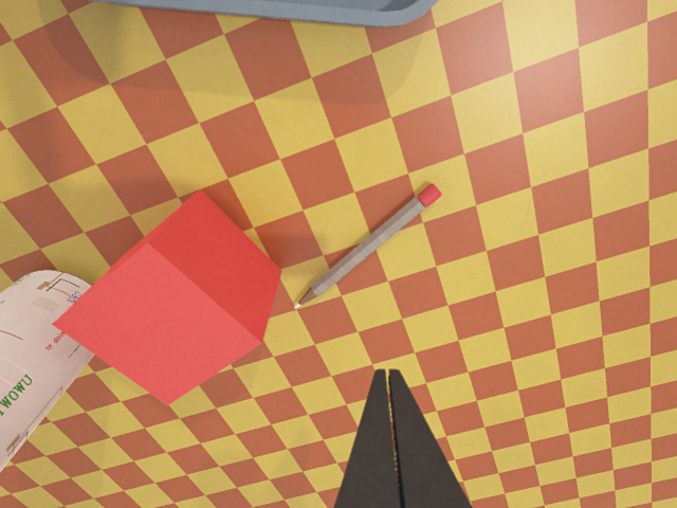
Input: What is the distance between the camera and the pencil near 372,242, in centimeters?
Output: 20.0
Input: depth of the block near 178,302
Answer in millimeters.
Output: 157
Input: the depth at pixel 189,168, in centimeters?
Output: 19.2
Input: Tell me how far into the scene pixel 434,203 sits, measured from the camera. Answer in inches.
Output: 7.8
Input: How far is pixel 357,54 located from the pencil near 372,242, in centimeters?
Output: 8.5
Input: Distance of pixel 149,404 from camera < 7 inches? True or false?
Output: false
